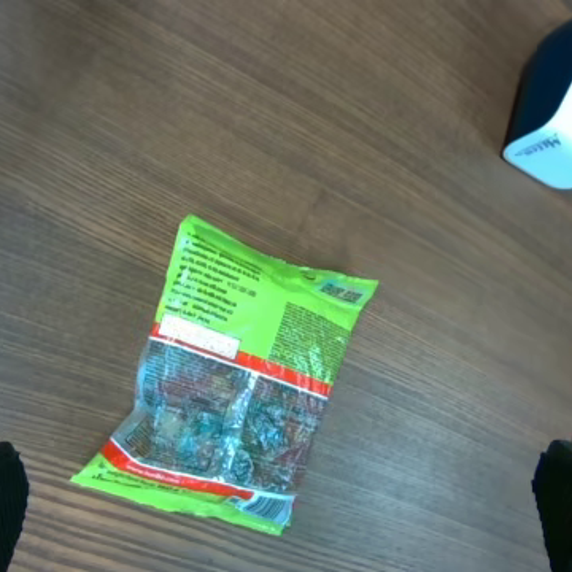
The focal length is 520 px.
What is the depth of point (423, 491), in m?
0.40
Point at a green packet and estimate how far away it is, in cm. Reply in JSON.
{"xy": [204, 455], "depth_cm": 29.0}
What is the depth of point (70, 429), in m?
0.29
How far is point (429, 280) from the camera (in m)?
0.40
